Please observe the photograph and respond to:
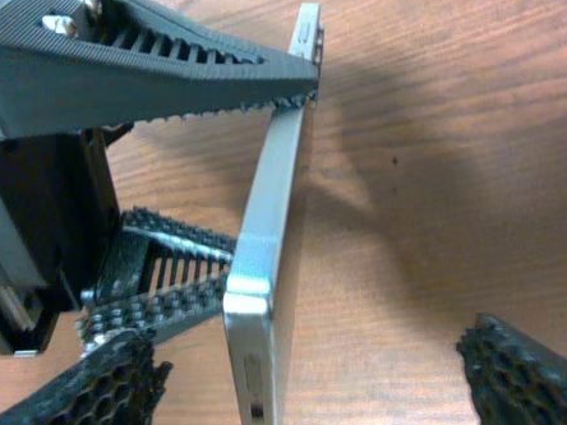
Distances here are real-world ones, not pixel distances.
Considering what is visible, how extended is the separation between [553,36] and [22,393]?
18.64 inches

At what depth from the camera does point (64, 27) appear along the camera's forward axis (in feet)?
0.279

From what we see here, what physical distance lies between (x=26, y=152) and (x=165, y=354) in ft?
0.749

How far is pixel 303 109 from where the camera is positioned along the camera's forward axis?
0.109 m

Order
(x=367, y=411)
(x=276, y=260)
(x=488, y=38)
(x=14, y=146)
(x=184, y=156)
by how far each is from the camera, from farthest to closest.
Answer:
(x=184, y=156) > (x=488, y=38) > (x=367, y=411) > (x=14, y=146) > (x=276, y=260)

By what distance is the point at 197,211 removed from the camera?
33.4 cm

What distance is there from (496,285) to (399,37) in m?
0.195

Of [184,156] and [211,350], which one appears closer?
[211,350]

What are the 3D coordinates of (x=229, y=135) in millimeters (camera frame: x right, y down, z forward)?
(-45, -64, 348)

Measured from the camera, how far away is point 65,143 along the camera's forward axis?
0.131 m

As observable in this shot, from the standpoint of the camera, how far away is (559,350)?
196 mm

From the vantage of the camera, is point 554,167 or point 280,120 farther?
point 554,167

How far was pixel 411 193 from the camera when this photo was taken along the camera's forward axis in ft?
0.849

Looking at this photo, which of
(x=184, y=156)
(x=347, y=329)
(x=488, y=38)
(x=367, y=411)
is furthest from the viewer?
(x=184, y=156)

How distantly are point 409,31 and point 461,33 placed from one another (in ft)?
0.127

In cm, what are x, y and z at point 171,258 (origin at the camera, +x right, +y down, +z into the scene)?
(-4.8, 2.0, 18.1)

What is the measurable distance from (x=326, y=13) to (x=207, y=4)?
0.151m

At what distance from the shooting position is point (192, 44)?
11.1 cm

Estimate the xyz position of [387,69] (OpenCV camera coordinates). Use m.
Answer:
(0.077, -0.105, 0.302)

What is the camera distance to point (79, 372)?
74 mm

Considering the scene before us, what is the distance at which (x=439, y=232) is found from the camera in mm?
242

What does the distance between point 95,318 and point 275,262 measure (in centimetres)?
9.8

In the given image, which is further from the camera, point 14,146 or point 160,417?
point 160,417
